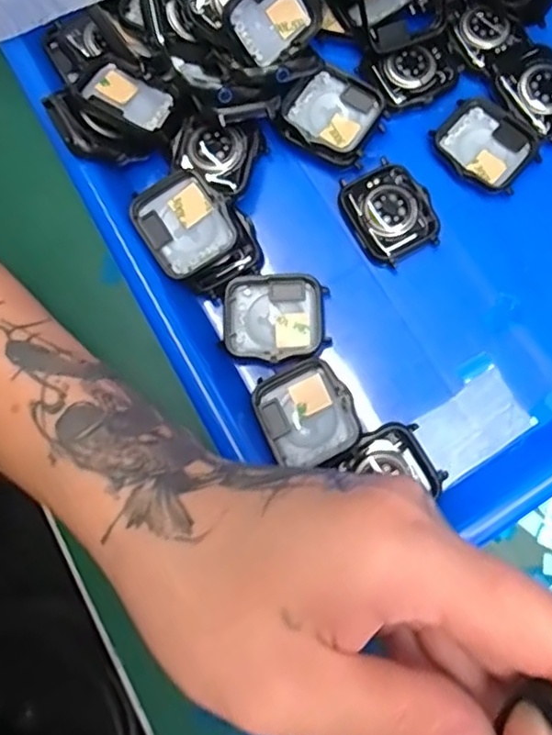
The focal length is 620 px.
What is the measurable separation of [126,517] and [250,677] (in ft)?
0.174

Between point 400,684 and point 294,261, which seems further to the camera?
point 294,261

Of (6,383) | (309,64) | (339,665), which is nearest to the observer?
(339,665)

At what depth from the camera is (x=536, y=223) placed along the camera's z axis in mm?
279

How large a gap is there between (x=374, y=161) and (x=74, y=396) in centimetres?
17.4

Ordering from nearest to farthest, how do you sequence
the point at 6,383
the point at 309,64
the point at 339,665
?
the point at 339,665
the point at 6,383
the point at 309,64

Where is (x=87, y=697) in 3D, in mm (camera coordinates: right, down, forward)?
(-90, 157, 344)

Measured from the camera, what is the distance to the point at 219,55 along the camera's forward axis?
27.2 centimetres

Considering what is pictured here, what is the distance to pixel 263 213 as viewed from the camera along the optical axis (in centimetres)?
29.6

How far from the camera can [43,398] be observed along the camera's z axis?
0.675ft

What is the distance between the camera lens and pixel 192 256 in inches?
10.92

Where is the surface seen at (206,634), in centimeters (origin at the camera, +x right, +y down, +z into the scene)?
(-1.6, 6.4, 16.7)

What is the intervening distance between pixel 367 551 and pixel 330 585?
0.039 feet

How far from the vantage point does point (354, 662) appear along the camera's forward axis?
0.167 m

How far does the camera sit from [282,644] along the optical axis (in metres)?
0.159

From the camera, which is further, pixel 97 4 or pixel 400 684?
pixel 97 4

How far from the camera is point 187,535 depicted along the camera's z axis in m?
0.173

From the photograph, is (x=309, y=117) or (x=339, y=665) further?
(x=309, y=117)

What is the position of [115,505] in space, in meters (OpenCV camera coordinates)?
(-0.044, 0.037, 0.187)

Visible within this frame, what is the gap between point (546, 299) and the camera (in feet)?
0.899

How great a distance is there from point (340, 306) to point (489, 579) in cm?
15.7

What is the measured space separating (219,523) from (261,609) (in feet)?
0.078
